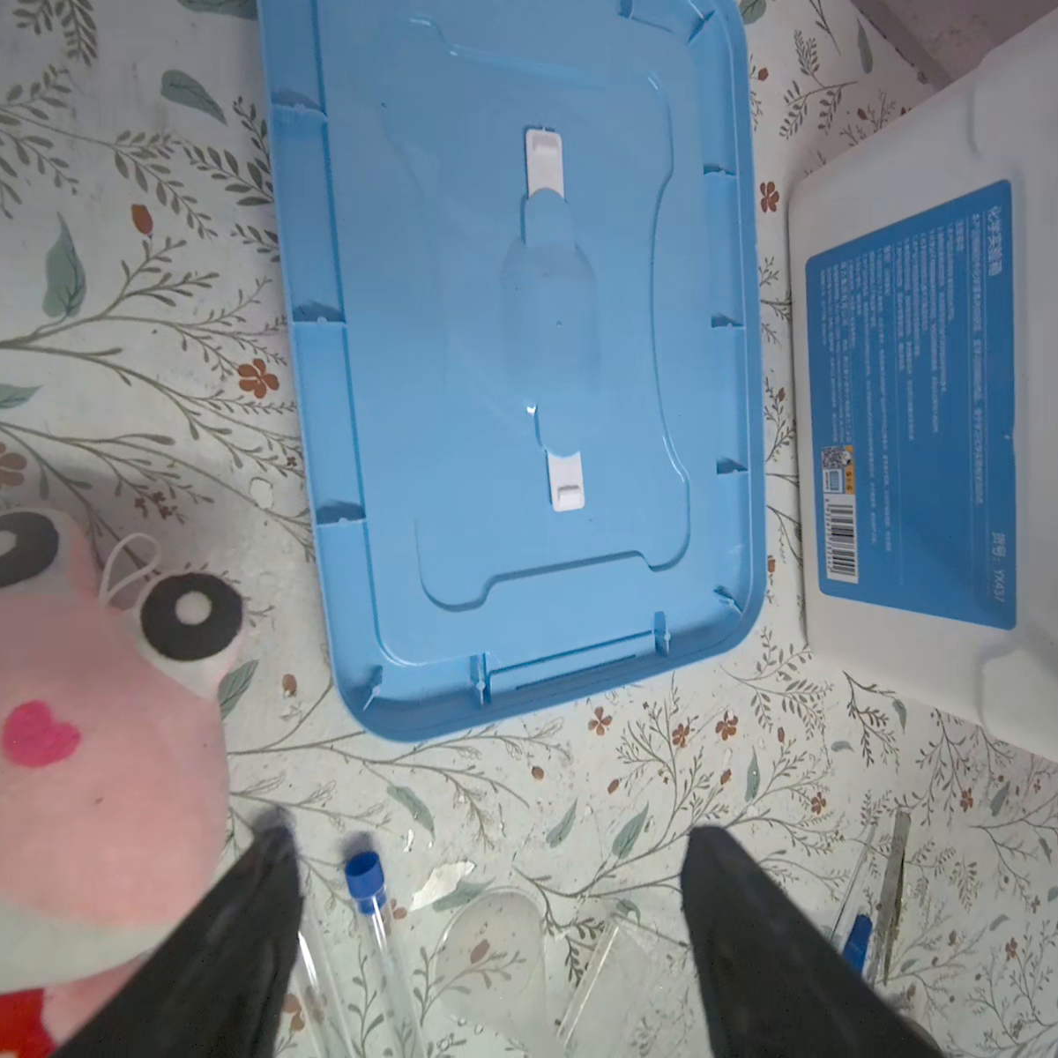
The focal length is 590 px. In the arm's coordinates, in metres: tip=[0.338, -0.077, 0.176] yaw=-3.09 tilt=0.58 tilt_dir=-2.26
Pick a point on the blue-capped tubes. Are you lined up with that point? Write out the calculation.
Blue-capped tubes: at (365, 875)
Going straight down, the gripper lands at: (332, 644)
Error right in the image: about 0.014 m
Error up in the image: about -0.096 m
Image right, in the arm's axes = (cos(yaw), sin(yaw)) = (cos(-3.09), sin(-3.09)) = (-0.999, -0.052)
Image up, in the arm's axes = (-sin(yaw), cos(yaw)) = (0.052, -0.999)
Move = error right * image right + error up * image up = 0.014 * (-0.999, -0.052) + (-0.096) * (0.052, -0.999) = (-0.019, 0.095) m
Goal = tip + move = (0.338, -0.077) + (-0.019, 0.095) = (0.319, 0.018) m
Distance to move = sqrt((-0.019)^2 + 0.095^2) = 0.097 m
Lined up (within 0.02 m)? 0.097 >= 0.02, so no
